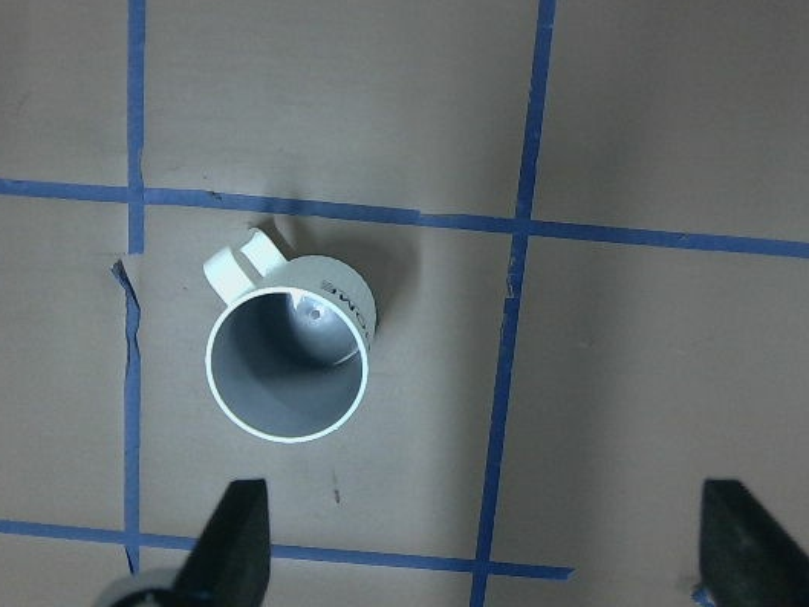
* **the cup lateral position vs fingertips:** 10.1 cm left.
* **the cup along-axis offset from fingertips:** 29.1 cm.
